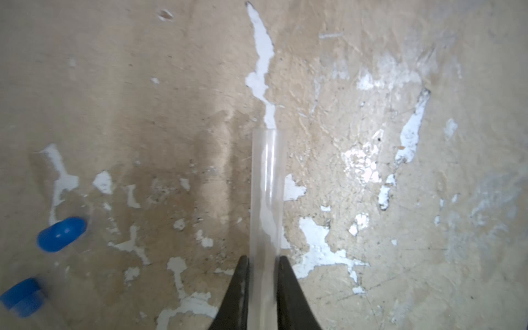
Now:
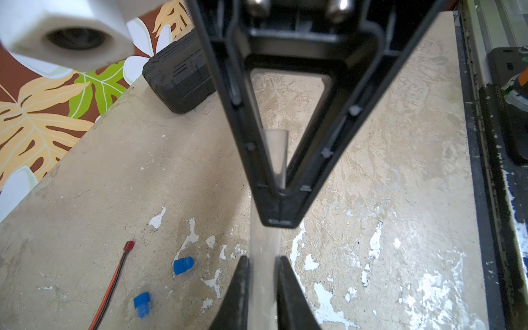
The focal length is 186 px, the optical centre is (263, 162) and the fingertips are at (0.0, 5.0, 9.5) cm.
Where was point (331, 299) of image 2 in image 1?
[327, 235]
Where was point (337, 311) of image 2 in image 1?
[336, 251]
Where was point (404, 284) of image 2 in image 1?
[448, 195]
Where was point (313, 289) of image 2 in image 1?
[298, 228]
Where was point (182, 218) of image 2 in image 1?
[31, 149]
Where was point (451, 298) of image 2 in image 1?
[518, 203]
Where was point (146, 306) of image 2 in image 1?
[33, 299]
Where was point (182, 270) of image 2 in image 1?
[63, 243]
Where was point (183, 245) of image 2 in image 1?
[54, 197]
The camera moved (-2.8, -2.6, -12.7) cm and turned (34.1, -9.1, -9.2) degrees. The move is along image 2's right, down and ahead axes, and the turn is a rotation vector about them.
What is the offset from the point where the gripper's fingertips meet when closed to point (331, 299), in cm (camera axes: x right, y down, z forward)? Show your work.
Same point in image 1: (327, 235)
Lens distortion: small
Corrected for the turn = (327, 235) rotated by (-34.1, 9.1, 9.2) degrees = (388, 483)
Disparity in y = 483 - 299 = 184 px
Pixels from centre = 483 - 162 = 321 px
Depth = (focal length × move down - pixels from centre × move ahead) / disparity = (186 × (-2.6) - 321 × (-12.7)) / 184 = (-483.6 - (-4076.7)) / 184 = 3593.1 / 184 = 19.5 cm
Right of the camera ≈ 7.3 cm
Down from the camera ≈ 13.4 cm
Offset = (right, down, depth) - fingertips = (7.3, 13.4, 19.5) - (0.0, 5.0, 9.5) = (7.3, 8.4, 10.0) cm
Would the fingertips close on that exact spot? no
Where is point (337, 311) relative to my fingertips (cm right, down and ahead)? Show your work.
Same point in image 1: (336, 251)
Lens distortion: small
Corrected for the turn = (336, 251) rotated by (-34.1, 9.1, 9.2) degrees = (415, 549)
Disparity in y = 549 - 311 = 238 px
Pixels from centre = 549 - 162 = 387 px
Depth = (focal length × move down - pixels from centre × move ahead) / disparity = (186 × (-2.6) - 387 × (-12.7)) / 238 = (-483.6 - (-4914.9)) / 238 = 4431.3 / 238 = 18.6 cm
Right of the camera ≈ 7.5 cm
Down from the camera ≈ 14.0 cm
Offset = (right, down, depth) - fingertips = (7.5, 14.0, 18.6) - (0.0, 5.0, 9.5) = (7.5, 9.0, 9.1) cm
Would the fingertips close on that exact spot? no
